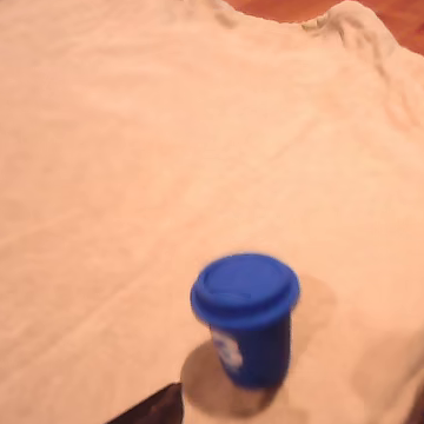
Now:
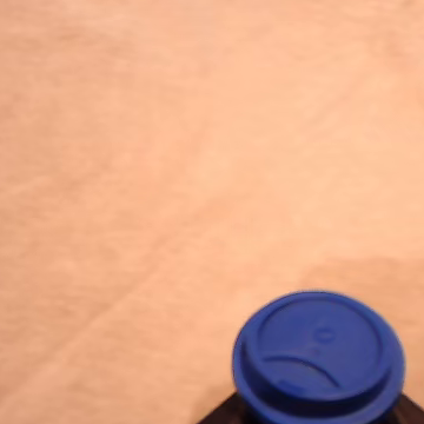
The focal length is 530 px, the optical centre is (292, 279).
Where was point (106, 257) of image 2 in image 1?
[123, 255]
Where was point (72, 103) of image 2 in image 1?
[94, 160]
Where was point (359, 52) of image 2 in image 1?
[308, 108]
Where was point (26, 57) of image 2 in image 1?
[60, 133]
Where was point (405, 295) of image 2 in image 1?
[340, 265]
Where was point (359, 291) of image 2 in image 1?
[306, 265]
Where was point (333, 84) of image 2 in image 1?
[288, 131]
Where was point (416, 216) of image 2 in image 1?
[350, 214]
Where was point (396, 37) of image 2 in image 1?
[337, 95]
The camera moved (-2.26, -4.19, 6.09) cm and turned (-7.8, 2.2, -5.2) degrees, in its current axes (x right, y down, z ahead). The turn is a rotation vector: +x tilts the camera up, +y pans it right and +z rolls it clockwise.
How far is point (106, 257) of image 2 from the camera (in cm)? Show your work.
In image 1: (123, 255)
Lens distortion: small
Without the rotation = (123, 255) rotated by (7.8, -2.2, 5.2) degrees = (103, 164)
Disparity in y = 164 - 257 = -93 px
Pixels from centre = 164 - 279 = -115 px
Depth = (focal length * move down - pixels from centre * move ahead) / disparity = (530 * (-4.19) - (-115) * 6.09) / (-93) = (-2220.7 - (-700.35)) / (-93) = -1520.35 / (-93) = 16.3 cm
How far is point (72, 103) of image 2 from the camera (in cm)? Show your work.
In image 1: (94, 160)
Lens distortion: small
Without the rotation = (94, 160) rotated by (7.8, -2.2, 5.2) degrees = (77, 59)
Disparity in y = 59 - 103 = -44 px
Pixels from centre = 59 - 279 = -220 px
Depth = (focal length * move down - pixels from centre * move ahead) / disparity = (530 * (-4.19) - (-220) * 6.09) / (-44) = (-2220.7 - (-1339.8)) / (-44) = -880.9 / (-44) = 20.0 cm
